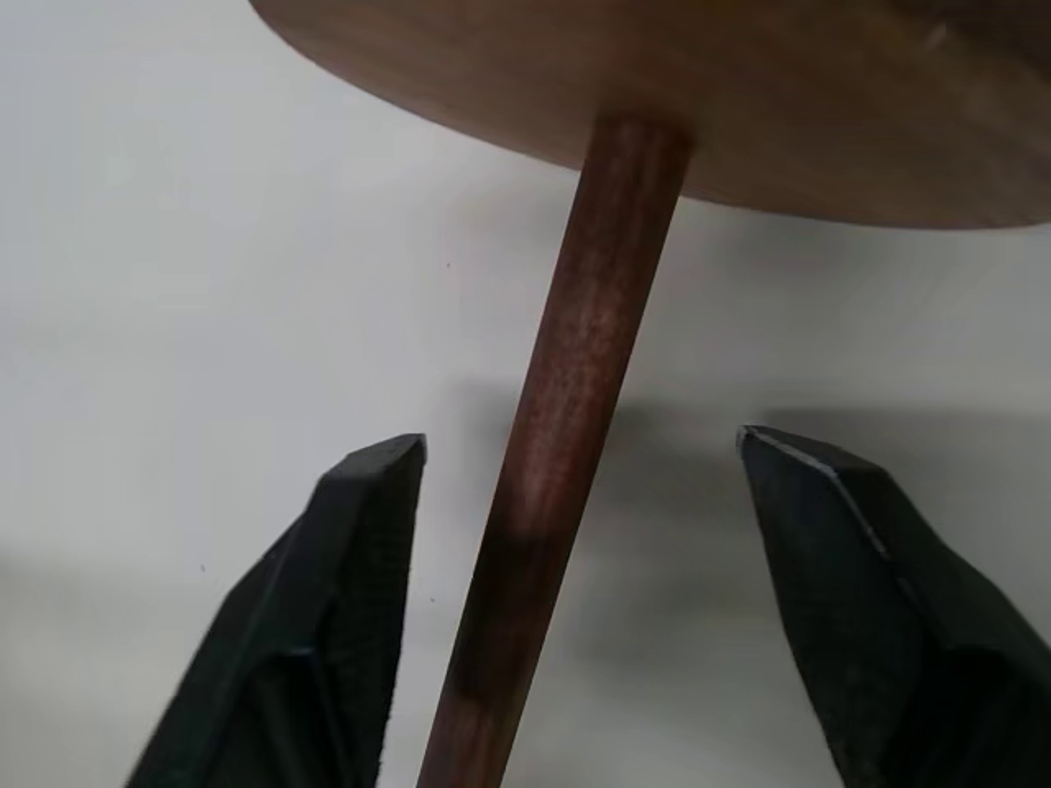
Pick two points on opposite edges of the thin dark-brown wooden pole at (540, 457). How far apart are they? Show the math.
True size ≈ 1.2 cm
Edge pixels: (508, 448), (593, 472)
Size in the image = √((593 - 508)² + (472 - 448)²) = 88 px
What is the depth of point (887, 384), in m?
0.108
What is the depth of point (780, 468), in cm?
8.7
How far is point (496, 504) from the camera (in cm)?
8.9
